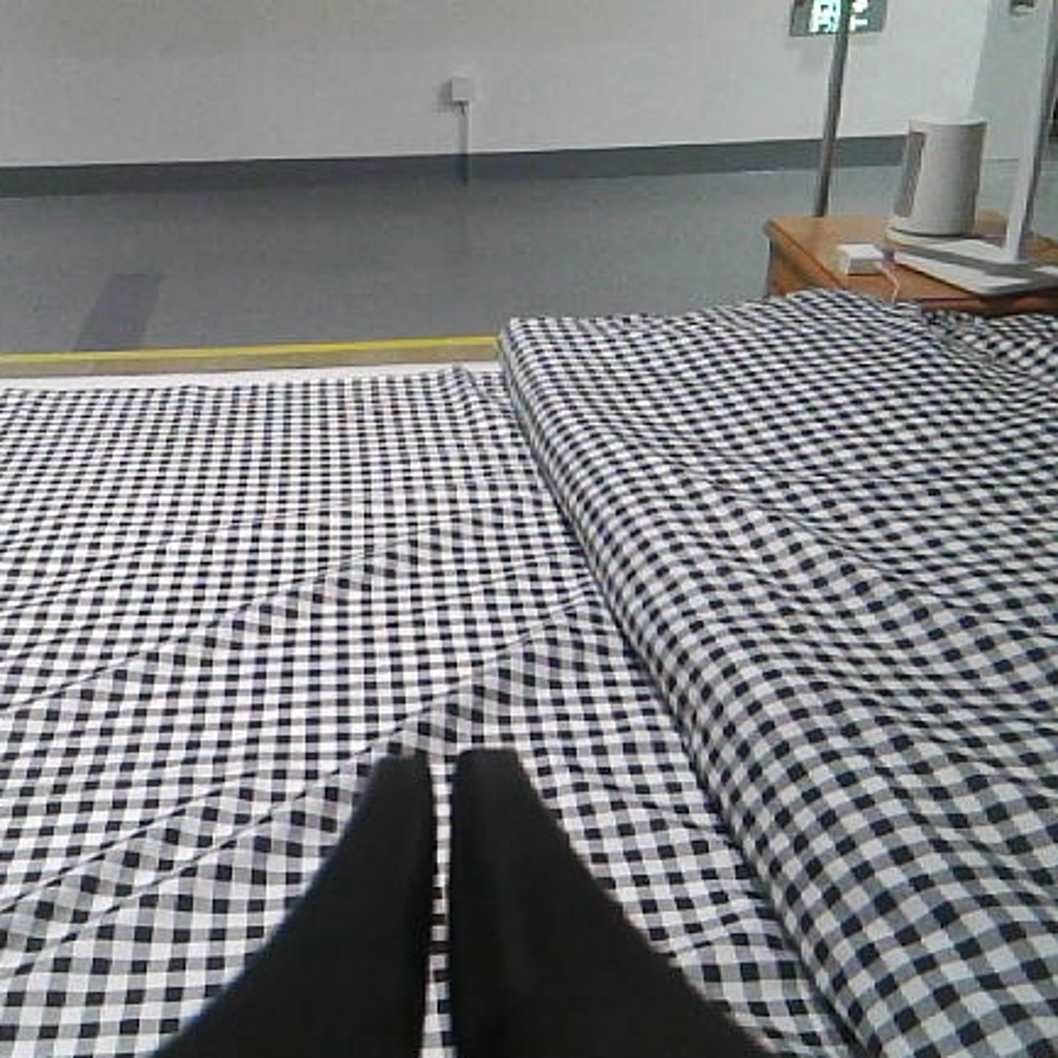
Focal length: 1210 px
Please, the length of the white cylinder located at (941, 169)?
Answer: 0.17 m.
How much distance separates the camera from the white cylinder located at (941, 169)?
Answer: About 1.90 m from the camera.
